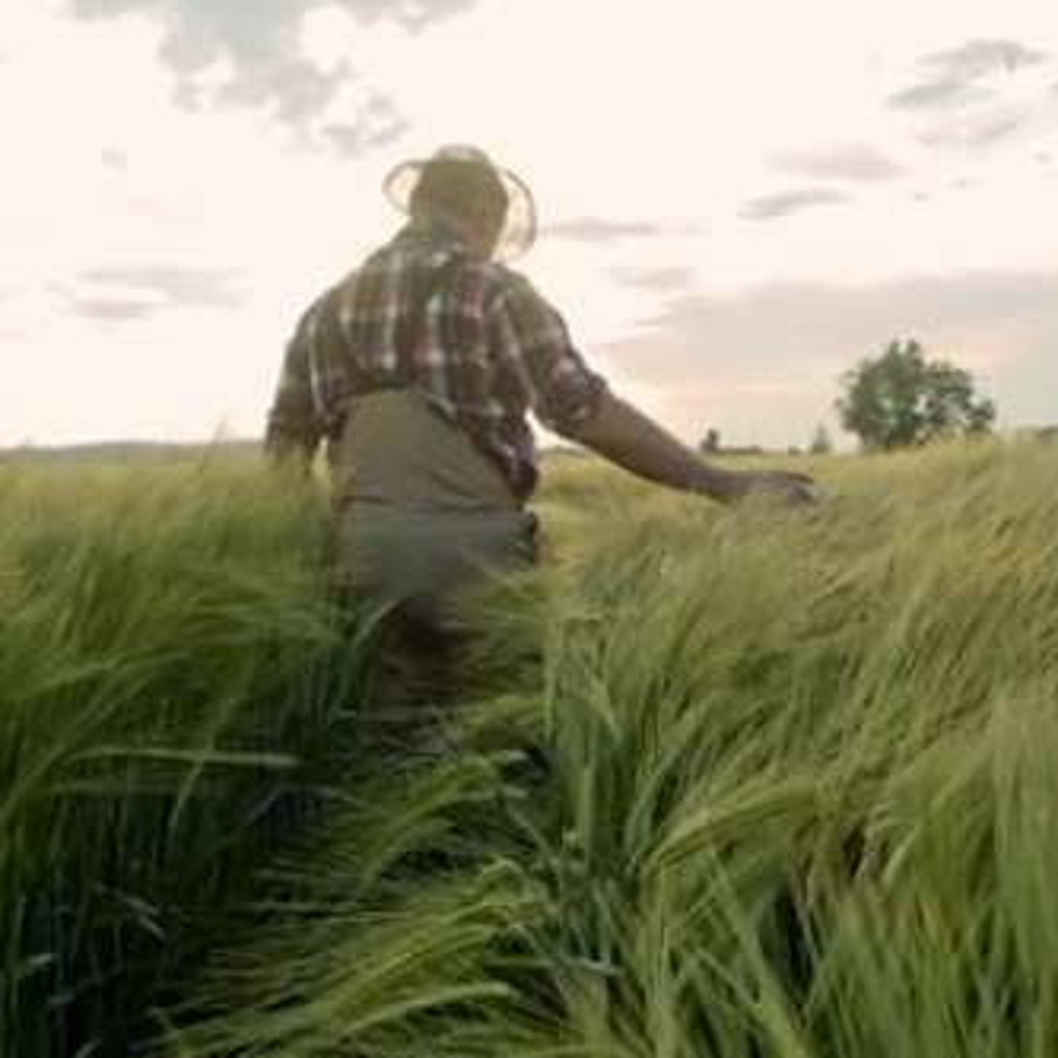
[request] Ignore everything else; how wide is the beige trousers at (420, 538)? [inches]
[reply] approx. 16.3 inches
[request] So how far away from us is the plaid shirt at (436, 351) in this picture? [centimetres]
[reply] approx. 456.1 centimetres
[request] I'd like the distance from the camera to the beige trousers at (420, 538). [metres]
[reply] approx. 4.430 metres
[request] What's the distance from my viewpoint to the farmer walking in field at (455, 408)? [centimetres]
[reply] approx. 456.8 centimetres
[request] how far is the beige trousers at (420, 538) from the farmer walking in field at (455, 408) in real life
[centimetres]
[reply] approx. 31.4 centimetres
